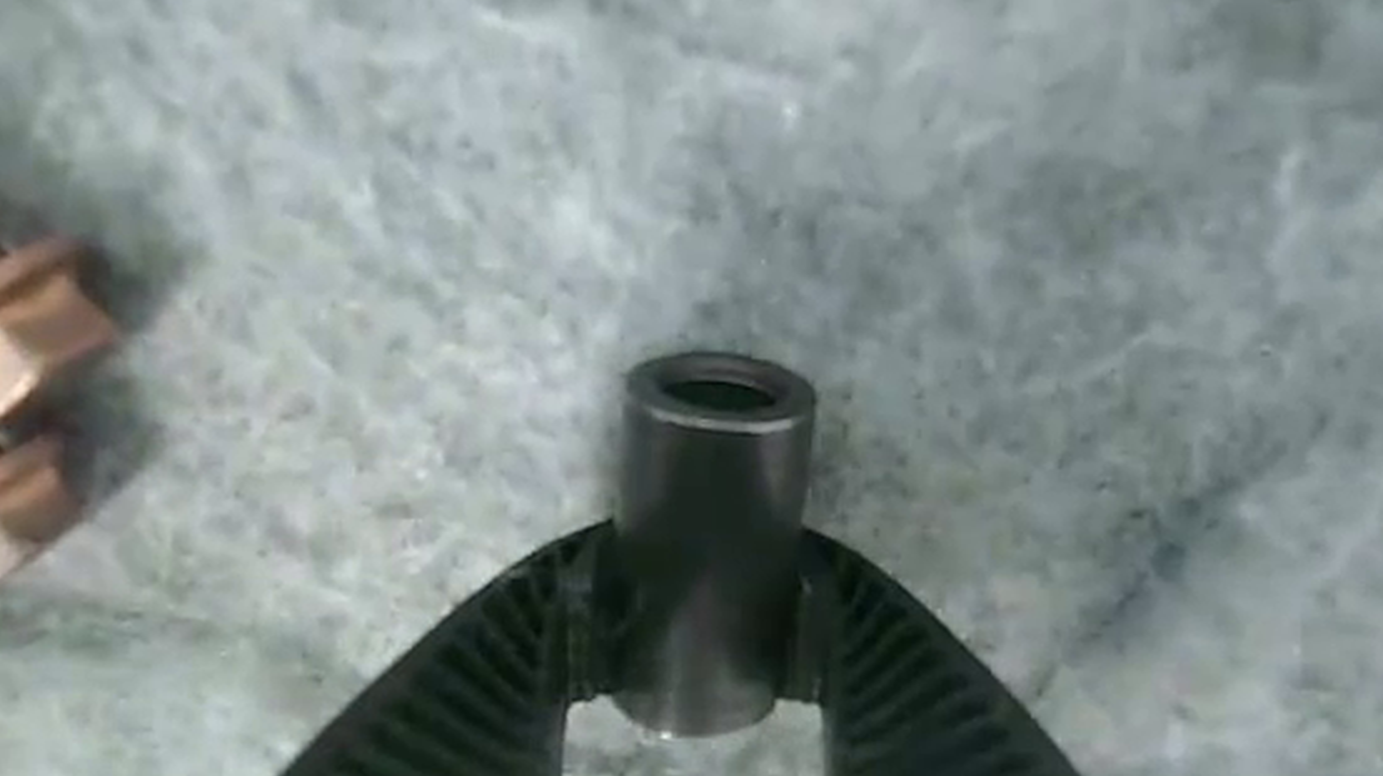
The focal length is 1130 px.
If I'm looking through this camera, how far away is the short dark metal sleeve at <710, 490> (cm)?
10.1 cm.

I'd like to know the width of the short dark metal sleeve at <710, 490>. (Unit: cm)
1.7 cm.

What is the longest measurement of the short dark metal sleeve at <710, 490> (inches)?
1.5 in.

